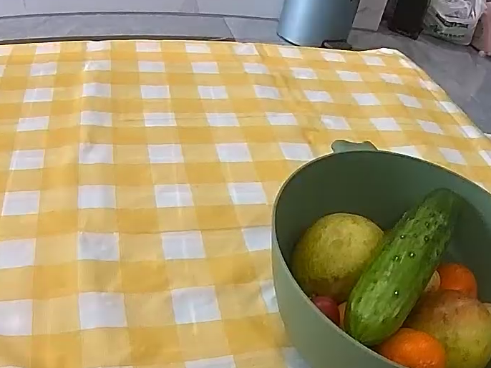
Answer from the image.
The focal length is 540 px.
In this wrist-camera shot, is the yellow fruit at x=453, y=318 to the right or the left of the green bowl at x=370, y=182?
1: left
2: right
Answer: 2
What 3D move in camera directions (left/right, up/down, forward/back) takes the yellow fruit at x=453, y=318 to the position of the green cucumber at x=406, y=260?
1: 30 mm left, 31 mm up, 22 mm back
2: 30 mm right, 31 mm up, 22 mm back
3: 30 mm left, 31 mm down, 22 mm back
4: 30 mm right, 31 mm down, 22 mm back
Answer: 1
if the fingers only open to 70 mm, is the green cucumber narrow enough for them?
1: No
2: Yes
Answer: 2
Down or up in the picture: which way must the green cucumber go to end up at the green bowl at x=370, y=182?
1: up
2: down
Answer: 1
